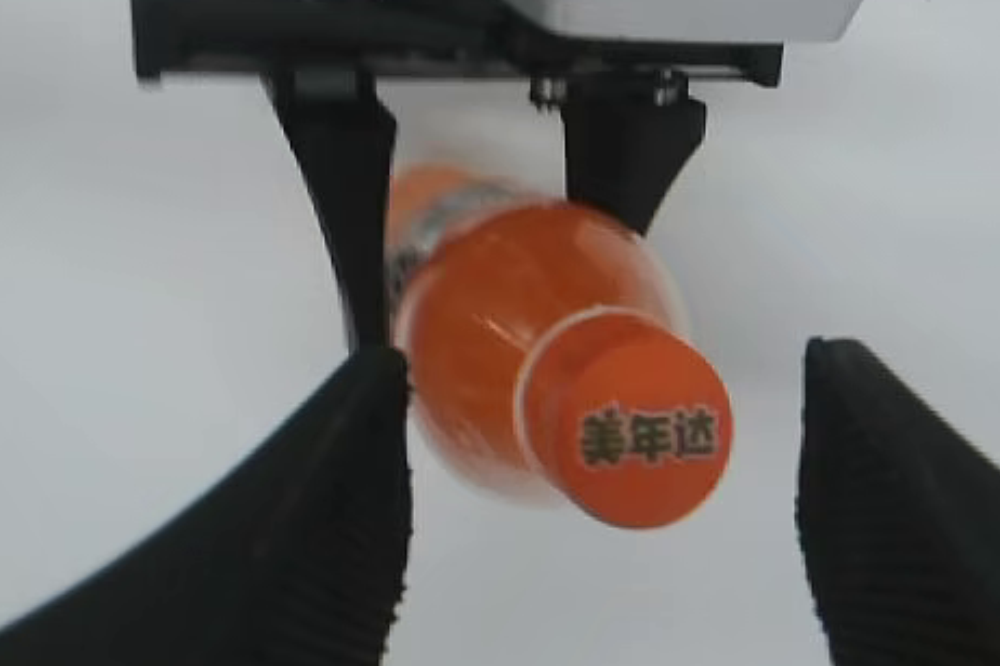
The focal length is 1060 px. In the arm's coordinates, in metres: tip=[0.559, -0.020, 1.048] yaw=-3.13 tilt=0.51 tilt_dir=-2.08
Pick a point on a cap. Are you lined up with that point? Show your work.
Cap: pixel (633, 424)
Spot straight below the gripper: (529, 371)
Offset right in the picture ≈ 0.014 m
Offset up in the picture ≈ -0.008 m
Picture right, in the arm's axes = (cos(yaw), sin(yaw)) = (cos(-3.13), sin(-3.13)) = (-1.000, -0.012)
Picture up, in the arm's axes = (-sin(yaw), cos(yaw)) = (0.012, -1.000)
Move = offset right * picture right + offset up * picture up = 0.014 * (-1.000, -0.012) + (-0.008) * (0.012, -1.000) = (-0.014, 0.008) m
Goal = tip + move = (0.559, -0.020) + (-0.014, 0.008) = (0.545, -0.012) m
Distance to move = sqrt((-0.014)^2 + 0.008^2) = 0.016 m
Lined up (within 0.02 m)? 0.016 < 0.02, so yes
